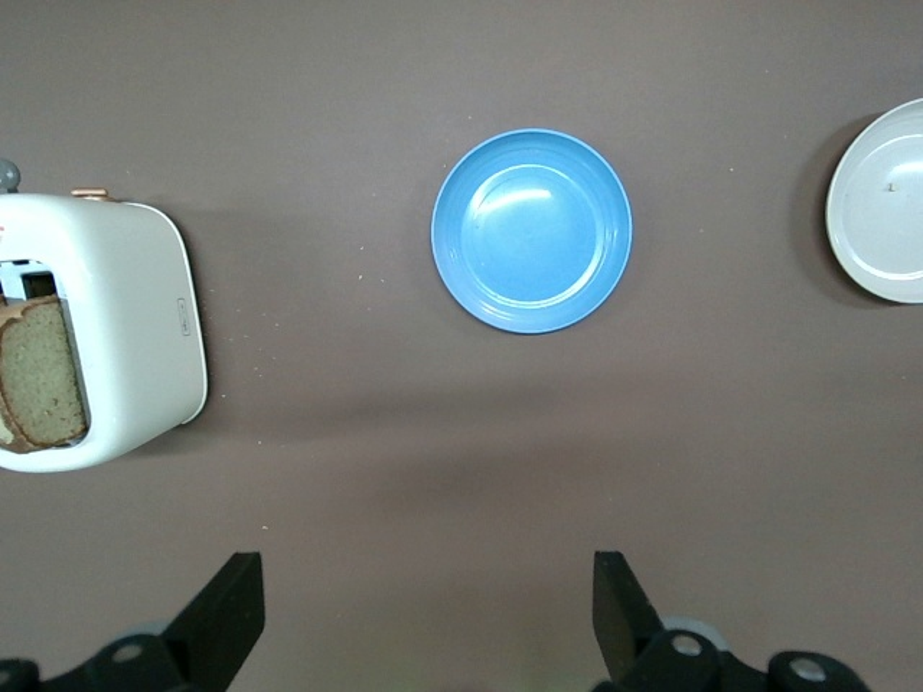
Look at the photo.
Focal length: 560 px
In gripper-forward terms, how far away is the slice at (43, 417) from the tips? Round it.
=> 25 cm ahead.
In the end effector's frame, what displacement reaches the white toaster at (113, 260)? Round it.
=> Shift 28 cm to the left, 11 cm up and 30 cm forward.
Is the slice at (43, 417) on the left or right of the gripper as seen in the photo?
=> From what I can see, left.
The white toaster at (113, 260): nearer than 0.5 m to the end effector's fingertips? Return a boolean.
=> True
